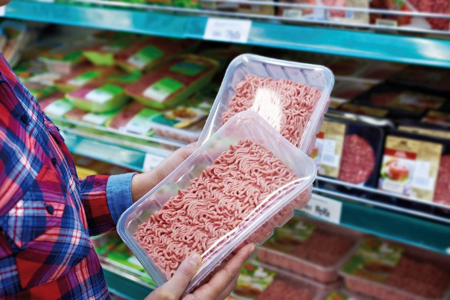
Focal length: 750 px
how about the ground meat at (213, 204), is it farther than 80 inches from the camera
no
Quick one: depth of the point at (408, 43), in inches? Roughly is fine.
40 inches
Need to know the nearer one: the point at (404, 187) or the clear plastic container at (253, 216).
the clear plastic container at (253, 216)
